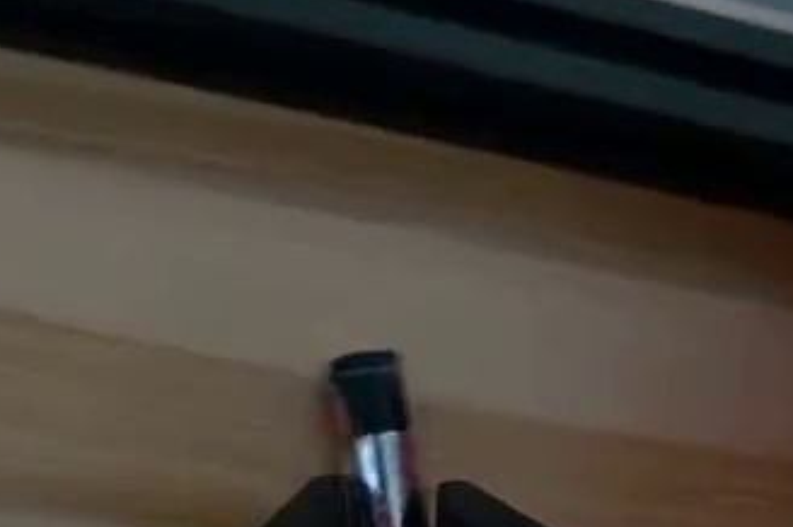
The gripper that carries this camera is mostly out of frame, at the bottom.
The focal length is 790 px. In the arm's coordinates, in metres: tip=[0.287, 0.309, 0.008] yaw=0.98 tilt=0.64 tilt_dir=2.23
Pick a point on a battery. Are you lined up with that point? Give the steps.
Battery: at (378, 477)
Where the gripper would land if lowered straight down: (387, 510)
Offset right in the image ≈ -0.002 m
Offset up in the image ≈ 0.005 m
Image right, in the arm's axes = (cos(yaw), sin(yaw)) = (cos(0.98), sin(0.98)) = (0.557, 0.830)
Image up, in the arm's axes = (-sin(yaw), cos(yaw)) = (-0.830, 0.557)
Move = offset right · image right + offset up · image up = -0.002 · (0.557, 0.830) + 0.005 · (-0.830, 0.557) = (-0.005, 0.001) m
New position = tip + move = (0.287, 0.309) + (-0.005, 0.001) = (0.282, 0.310) m
Distance to move = √((-0.005)² + 0.001²) = 0.005 m
Lined up (within 0.02 m)? 0.005 < 0.02, so yes
